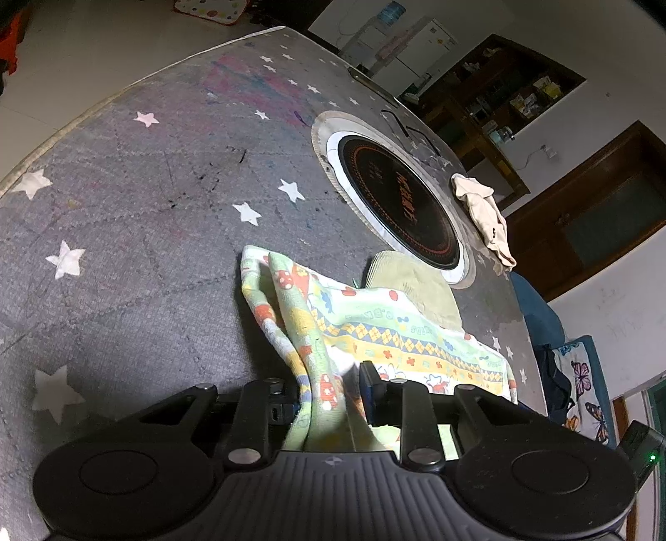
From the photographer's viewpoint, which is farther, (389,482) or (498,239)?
(498,239)

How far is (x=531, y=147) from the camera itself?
2193 millimetres

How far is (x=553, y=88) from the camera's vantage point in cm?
204.9

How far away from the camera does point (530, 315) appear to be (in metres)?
1.156

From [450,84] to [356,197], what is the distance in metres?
4.755

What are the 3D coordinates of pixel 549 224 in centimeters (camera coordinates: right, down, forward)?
(180.5, -58.0, 211.2)

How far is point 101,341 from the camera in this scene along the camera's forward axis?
0.365ft

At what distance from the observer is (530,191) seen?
2121 mm

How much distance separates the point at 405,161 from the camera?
50.1 cm

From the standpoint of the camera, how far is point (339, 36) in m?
3.332

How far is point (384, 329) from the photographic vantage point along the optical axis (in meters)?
0.203

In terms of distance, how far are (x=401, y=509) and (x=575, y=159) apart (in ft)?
9.282

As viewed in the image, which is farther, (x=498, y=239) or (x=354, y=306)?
(x=498, y=239)

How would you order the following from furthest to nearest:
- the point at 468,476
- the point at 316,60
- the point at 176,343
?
the point at 316,60 → the point at 176,343 → the point at 468,476

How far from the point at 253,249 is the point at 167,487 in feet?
0.501

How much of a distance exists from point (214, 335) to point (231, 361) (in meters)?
0.016

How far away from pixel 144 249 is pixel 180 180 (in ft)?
0.209

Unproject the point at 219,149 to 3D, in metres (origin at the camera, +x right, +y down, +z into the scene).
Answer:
(-0.095, -0.117, 0.221)

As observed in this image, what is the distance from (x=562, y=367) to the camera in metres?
1.271

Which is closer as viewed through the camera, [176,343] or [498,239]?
[176,343]

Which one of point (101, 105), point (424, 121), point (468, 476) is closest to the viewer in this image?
point (468, 476)

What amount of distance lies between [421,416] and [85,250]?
17.0 centimetres

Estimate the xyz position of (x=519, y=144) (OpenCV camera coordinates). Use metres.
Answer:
(1.753, -1.413, 2.321)
